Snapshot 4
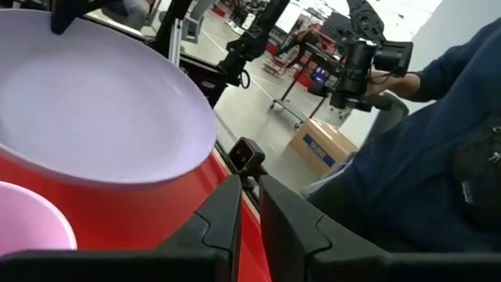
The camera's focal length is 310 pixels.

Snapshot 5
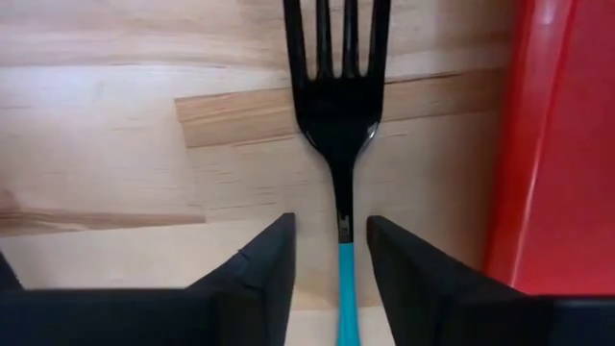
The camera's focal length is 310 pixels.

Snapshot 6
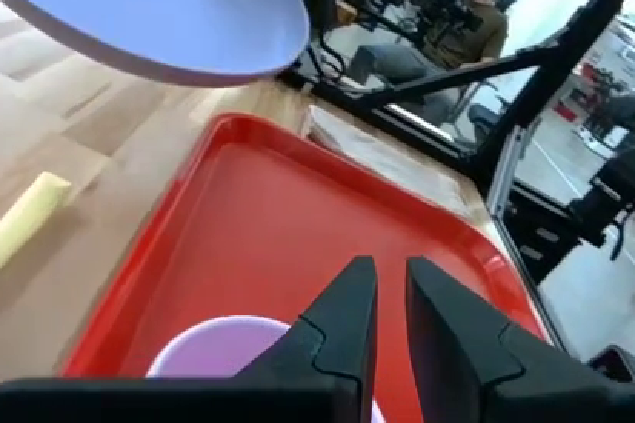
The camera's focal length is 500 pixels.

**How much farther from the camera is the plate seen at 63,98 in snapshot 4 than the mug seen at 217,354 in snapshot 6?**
12.4 centimeters

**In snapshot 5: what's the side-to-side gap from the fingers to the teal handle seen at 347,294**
right by 0.5 centimeters

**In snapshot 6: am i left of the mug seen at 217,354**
no

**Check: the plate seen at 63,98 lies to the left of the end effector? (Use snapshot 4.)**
yes

